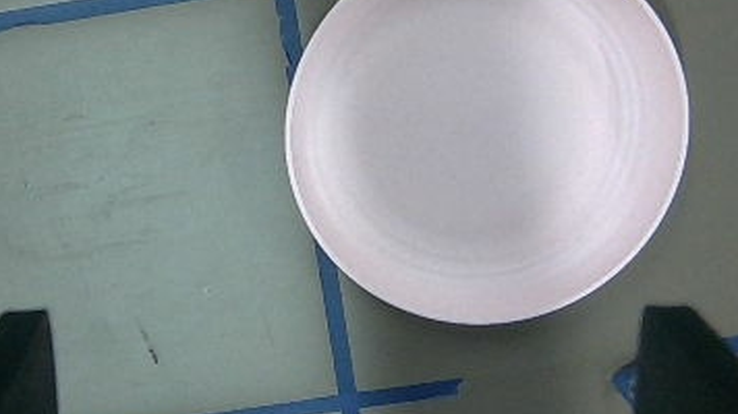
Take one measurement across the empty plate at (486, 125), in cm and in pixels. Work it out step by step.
Actual span ≈ 19.8 cm
Edge pixels: (285, 129), (689, 129)
Span in the image = 689 - 285 = 404 px
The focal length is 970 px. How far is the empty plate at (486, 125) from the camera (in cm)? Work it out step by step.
Distance from the camera = focal length * actual span / span in the image = 970 * 19.8 / 404 = 47.5 cm
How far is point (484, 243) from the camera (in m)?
0.51
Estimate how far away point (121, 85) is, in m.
0.50
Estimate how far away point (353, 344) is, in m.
0.53
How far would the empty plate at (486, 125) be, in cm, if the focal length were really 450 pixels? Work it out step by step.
Distance from the camera = focal length * actual span / span in the image = 450 * 19.8 / 404 = 22.1 cm
